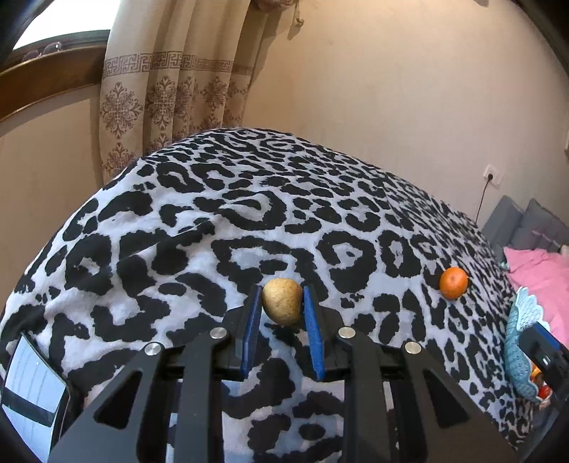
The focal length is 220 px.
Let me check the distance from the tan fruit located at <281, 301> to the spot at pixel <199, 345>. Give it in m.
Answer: 0.059 m
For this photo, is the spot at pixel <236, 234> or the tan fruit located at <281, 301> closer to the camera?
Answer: The tan fruit located at <281, 301>
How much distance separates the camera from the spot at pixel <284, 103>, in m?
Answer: 1.013 m
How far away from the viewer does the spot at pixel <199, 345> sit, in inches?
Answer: 2.6 in
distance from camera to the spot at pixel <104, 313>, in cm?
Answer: 10.5 cm
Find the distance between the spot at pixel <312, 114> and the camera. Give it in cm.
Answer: 101.1 cm
